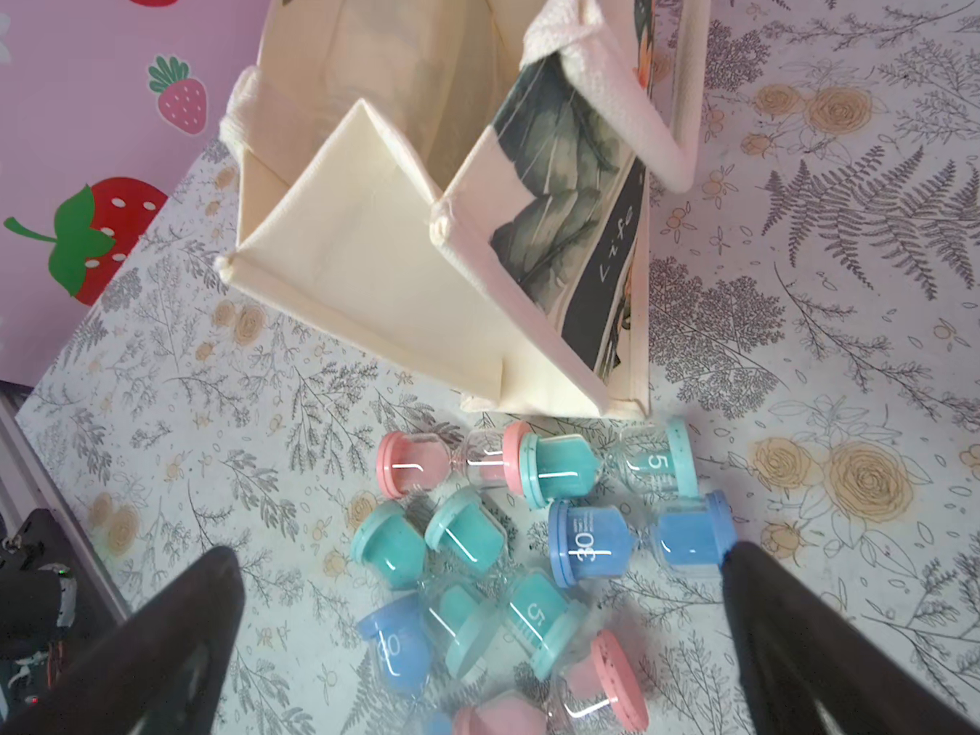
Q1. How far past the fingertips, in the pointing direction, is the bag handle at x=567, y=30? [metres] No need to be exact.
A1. 0.09 m

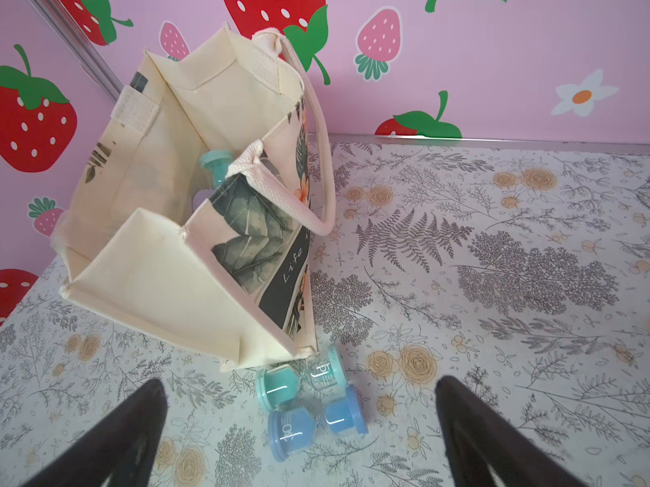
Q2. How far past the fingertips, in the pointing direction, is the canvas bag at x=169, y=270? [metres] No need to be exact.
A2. 0.12 m

